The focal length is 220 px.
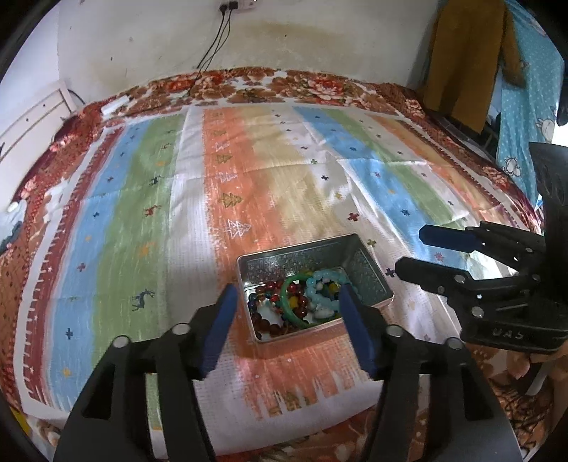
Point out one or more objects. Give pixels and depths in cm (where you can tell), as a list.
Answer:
- multicoloured bead bracelet (270, 302)
- striped bedspread (142, 213): 30.8 cm
- metal tin (369, 281): 22.6 cm
- green bangle (289, 306)

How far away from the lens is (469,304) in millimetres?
80

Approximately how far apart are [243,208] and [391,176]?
356 mm

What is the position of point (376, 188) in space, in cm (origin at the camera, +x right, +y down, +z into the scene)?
(18.6, -9.8, 42.7)

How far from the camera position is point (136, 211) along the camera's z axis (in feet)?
1.016

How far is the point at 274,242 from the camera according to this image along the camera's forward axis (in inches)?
12.13

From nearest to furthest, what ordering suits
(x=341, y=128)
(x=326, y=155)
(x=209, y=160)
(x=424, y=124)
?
(x=209, y=160), (x=326, y=155), (x=341, y=128), (x=424, y=124)

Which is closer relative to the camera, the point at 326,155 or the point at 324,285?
the point at 324,285

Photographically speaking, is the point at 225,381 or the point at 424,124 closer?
the point at 225,381

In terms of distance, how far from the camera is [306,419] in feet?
0.528

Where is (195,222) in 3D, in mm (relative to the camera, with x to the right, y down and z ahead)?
(-142, -19, 312)

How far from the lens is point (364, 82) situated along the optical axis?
37.15 inches

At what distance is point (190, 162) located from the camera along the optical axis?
1.365 ft

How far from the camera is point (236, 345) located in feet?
0.682

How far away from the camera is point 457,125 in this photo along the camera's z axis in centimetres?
84.7

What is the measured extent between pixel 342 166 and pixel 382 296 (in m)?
0.329

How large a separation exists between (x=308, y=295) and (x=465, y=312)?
7.20 inches

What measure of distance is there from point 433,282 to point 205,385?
22.0 cm
